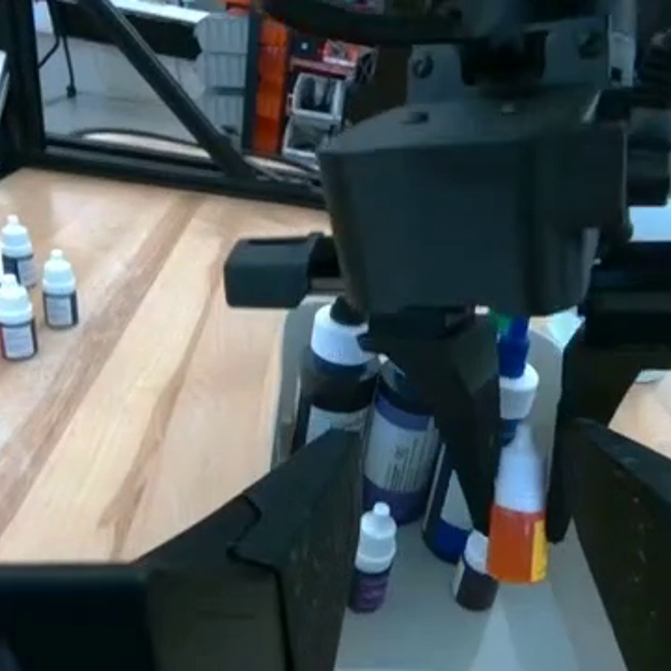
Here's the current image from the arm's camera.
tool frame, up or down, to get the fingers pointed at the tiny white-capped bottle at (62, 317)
Down
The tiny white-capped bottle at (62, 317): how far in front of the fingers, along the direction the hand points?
26.1 cm
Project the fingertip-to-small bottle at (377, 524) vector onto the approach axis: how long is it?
9.0 cm
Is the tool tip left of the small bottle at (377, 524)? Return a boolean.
False
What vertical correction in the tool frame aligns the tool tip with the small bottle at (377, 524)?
Down by 8.8 cm
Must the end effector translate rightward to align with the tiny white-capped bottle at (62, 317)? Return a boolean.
False
